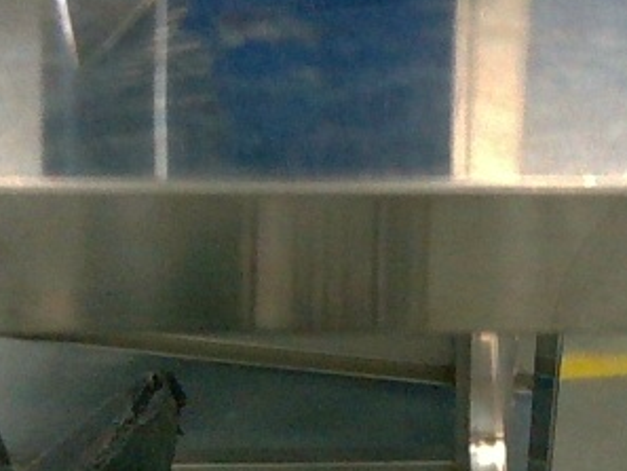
What is the distance between the camera and the surface at (446, 467) in centimeters? Don't use digits.
Answer:
One hundred four centimetres
What is the distance between the camera and the surface at (465, 372) in centimeters? Don't use digits.
Answer:
Eighty-nine centimetres
What is the distance between the camera and the surface at (541, 434) in centimeters? Don't use digits.
Answer:
Twenty-four centimetres
What is the distance between the camera and the surface at (138, 440) in centimeters? Don't use digits.
Answer:
Ten centimetres
What is the distance between the camera and the surface at (606, 98) in centimeters? Don't use digits.
Answer:
Twenty centimetres
What is the distance between the camera and the surface at (579, 300) in centimeters? Don't use digits.
Answer:
Nineteen centimetres
How far off is the surface at (298, 129) from whoever took this picture in centimeters? Don't use digits.
Answer:
Twenty-one centimetres
I want to know how far the surface at (298, 129) is from the surface at (606, 98). [centimeters] Don't use digits.
Answer:
Eight centimetres
